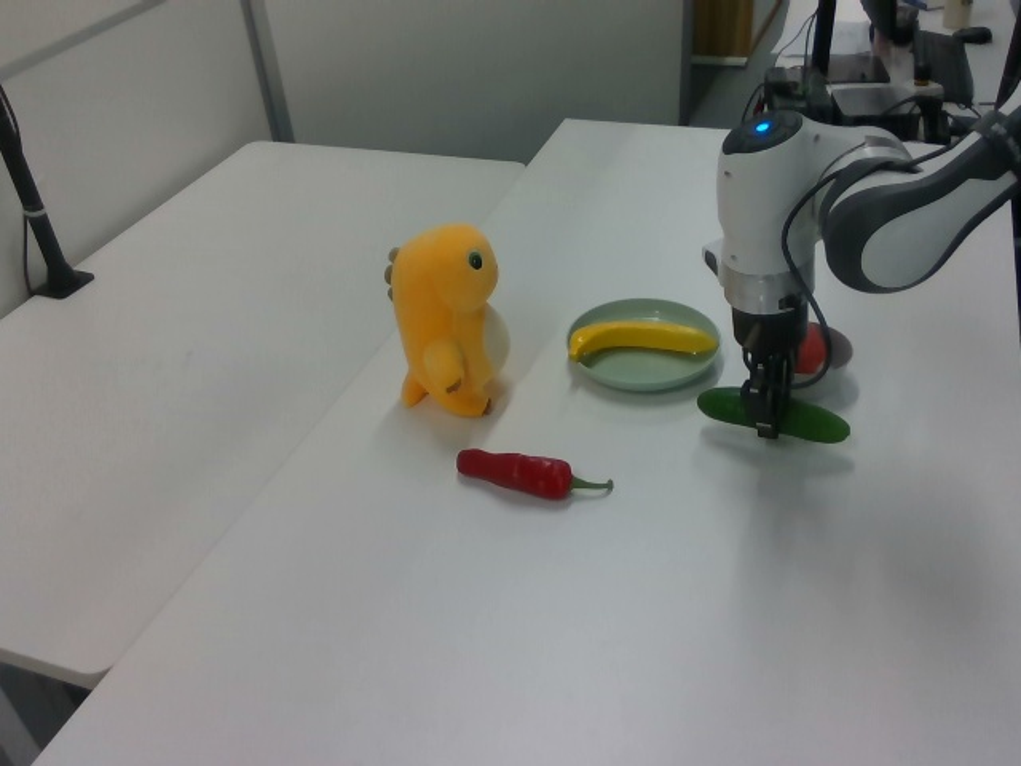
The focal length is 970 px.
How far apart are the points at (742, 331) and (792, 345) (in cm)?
5.1
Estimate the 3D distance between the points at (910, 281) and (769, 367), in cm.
20.1
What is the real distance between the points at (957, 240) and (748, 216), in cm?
17.5
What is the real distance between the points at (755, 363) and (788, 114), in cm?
25.4
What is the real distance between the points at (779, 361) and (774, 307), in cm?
9.1
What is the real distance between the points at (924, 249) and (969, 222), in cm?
4.2
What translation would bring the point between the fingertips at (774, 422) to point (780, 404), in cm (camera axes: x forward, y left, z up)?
1.2, -1.0, 1.9
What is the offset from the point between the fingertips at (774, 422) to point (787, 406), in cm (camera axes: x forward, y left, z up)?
0.9, -1.7, 1.8
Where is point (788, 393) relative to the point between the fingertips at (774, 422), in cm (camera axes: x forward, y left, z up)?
-0.4, -1.5, 3.2
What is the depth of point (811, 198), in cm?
88.6
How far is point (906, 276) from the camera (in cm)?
81.1
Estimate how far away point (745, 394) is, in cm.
99.0
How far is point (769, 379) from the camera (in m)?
1.000
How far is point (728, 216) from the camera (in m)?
0.898
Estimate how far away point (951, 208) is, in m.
0.784
